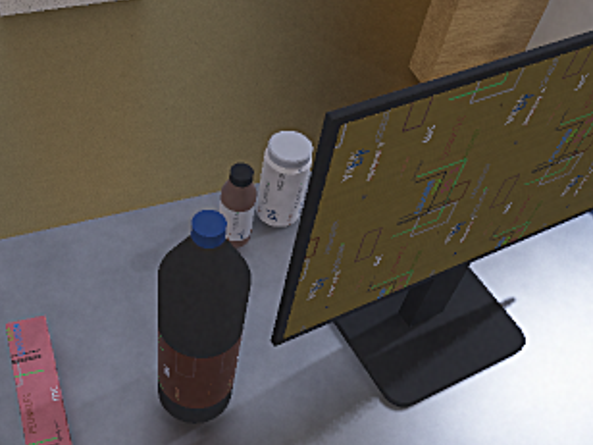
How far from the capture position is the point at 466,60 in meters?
2.33

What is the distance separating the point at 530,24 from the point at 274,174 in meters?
1.65

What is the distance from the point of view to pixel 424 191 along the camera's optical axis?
66.0cm

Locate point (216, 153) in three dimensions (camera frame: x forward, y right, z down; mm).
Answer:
(2052, -225, -193)

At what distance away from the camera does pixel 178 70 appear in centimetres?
225.2

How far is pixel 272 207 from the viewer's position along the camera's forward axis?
995 millimetres

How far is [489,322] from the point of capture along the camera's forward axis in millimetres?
968

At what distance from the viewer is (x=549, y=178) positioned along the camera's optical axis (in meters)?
0.79

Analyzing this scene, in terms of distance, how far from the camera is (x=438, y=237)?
2.468 ft

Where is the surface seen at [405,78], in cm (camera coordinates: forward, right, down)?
(238.5, 34.2, -45.6)

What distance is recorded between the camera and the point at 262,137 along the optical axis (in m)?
2.12

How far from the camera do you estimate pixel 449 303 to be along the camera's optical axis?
978mm

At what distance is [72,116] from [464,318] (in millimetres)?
1455

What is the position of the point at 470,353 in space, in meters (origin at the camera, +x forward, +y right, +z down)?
(0.933, 0.220, 0.167)
